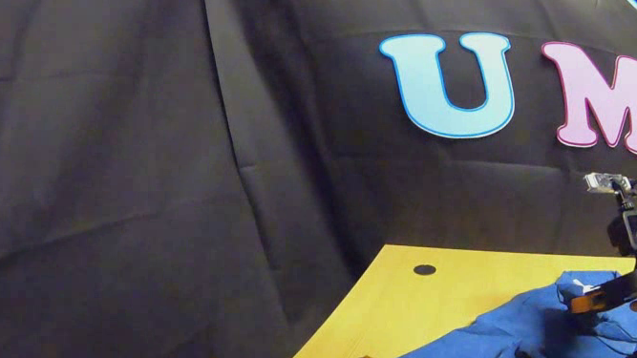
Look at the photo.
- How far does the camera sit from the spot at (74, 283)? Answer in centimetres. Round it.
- 45 centimetres.
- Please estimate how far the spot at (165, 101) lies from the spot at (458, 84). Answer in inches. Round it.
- 29 inches.
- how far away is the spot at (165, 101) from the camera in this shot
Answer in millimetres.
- 707 millimetres.
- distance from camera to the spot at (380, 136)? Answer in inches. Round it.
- 32 inches.
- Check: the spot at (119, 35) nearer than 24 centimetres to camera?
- No.
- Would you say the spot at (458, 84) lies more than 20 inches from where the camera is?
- Yes.
